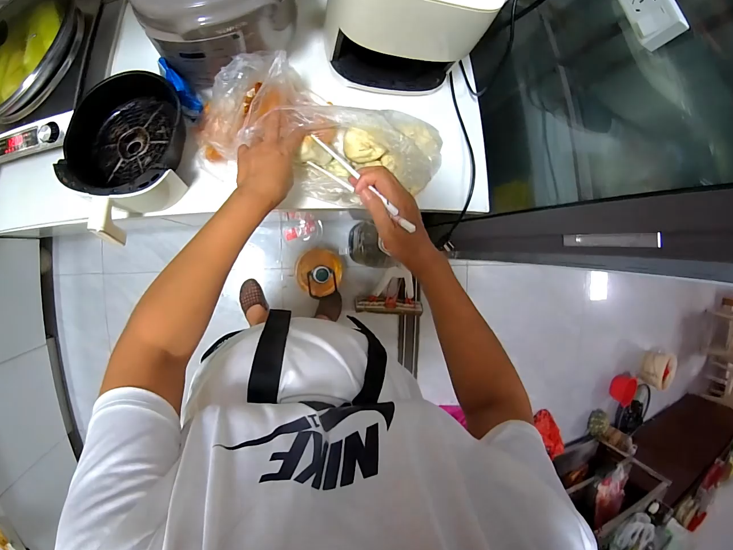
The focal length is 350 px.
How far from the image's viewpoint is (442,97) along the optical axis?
0.631m

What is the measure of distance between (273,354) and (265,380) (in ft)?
0.125

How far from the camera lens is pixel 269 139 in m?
0.446

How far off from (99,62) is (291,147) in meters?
0.496

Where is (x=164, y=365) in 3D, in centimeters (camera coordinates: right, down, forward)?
(-18.8, 8.7, 28.4)

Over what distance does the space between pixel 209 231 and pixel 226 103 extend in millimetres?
233

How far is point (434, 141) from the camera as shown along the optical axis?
559 mm

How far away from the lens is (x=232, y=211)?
1.233ft

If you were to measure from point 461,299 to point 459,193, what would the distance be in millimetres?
298

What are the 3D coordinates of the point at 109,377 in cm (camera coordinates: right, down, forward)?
(-23.1, 9.7, 24.8)

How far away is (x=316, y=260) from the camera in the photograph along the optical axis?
115.9 centimetres

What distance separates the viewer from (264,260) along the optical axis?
1.323 metres

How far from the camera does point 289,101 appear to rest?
1.636ft

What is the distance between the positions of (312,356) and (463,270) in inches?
50.62

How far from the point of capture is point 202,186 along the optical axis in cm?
54.9

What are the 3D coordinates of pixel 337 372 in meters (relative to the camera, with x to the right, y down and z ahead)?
(-0.029, 0.103, 0.361)

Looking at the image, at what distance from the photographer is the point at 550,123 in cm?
68.9
